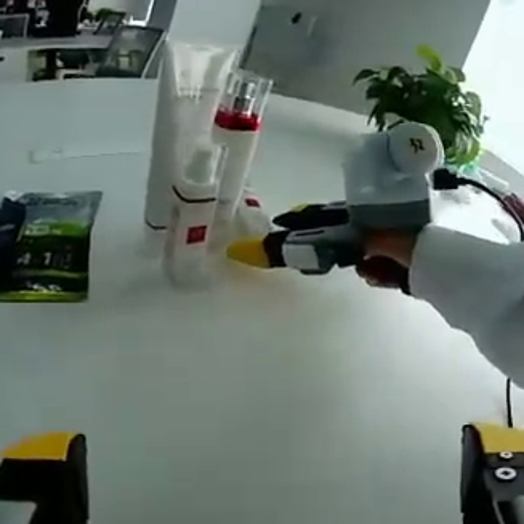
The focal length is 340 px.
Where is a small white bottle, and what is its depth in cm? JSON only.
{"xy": [194, 205], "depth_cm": 22.7}
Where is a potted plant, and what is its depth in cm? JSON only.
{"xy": [428, 96], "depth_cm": 73.5}
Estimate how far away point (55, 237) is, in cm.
25.9
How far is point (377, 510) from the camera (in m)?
0.173
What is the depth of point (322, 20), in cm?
241.9
